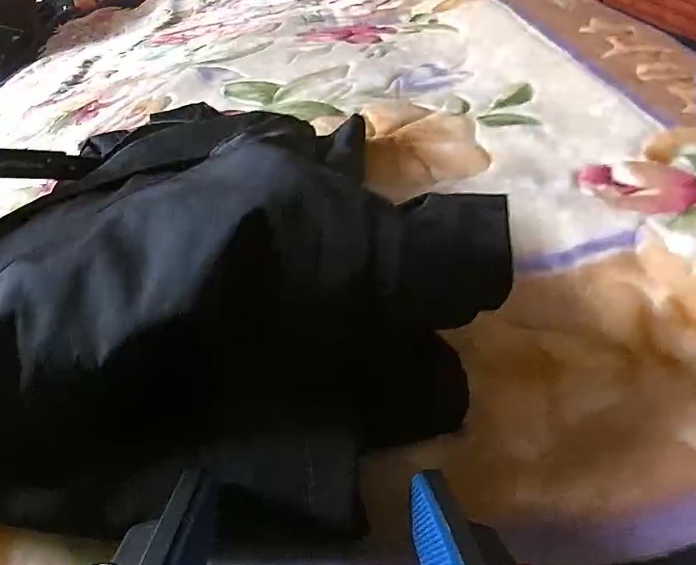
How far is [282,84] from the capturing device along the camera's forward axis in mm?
530

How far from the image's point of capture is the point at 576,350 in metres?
0.194

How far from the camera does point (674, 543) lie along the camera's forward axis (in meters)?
0.124

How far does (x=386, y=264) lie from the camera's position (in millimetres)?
154

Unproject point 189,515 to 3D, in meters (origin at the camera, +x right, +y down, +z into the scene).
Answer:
(-0.031, 0.045, 0.088)

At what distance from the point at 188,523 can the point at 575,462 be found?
133mm

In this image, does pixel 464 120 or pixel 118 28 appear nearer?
pixel 464 120

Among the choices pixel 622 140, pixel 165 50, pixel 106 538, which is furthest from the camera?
pixel 165 50

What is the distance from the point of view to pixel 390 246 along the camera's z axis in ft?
0.509

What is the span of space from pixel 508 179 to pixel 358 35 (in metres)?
0.463

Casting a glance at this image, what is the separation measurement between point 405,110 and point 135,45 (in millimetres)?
825

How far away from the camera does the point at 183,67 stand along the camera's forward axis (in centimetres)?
65.4

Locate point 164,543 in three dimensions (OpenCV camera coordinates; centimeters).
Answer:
(-3.3, 4.7, 7.8)

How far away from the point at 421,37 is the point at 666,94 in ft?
1.137

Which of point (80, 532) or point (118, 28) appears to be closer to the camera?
point (80, 532)

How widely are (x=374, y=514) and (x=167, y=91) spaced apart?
0.577 meters

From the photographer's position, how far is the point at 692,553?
0.393 feet

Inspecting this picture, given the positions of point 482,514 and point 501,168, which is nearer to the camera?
point 482,514

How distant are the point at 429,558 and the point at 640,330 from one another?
0.155 metres

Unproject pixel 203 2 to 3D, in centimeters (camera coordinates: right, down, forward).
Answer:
(-39.4, -82.6, 125.8)

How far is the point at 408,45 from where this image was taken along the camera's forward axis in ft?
1.958

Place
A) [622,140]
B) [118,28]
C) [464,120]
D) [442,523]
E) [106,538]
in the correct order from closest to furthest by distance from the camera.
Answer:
[442,523], [106,538], [622,140], [464,120], [118,28]

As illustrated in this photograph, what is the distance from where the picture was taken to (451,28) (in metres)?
0.610
